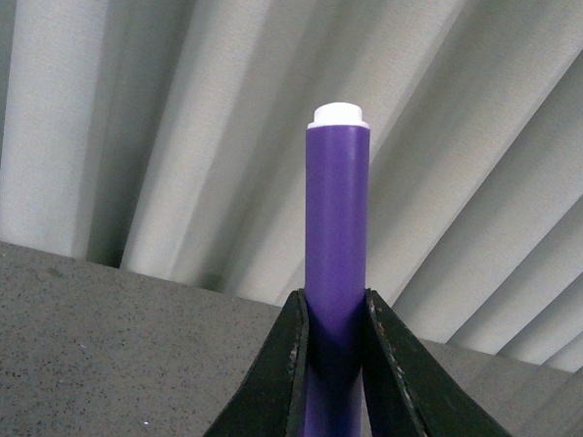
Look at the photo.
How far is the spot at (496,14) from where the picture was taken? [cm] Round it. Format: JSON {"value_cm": 37}
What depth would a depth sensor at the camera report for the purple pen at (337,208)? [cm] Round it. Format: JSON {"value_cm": 9}
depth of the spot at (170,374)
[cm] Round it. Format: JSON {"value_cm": 32}
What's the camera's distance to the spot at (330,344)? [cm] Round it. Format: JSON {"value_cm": 9}
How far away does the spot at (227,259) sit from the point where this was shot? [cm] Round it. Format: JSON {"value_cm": 47}
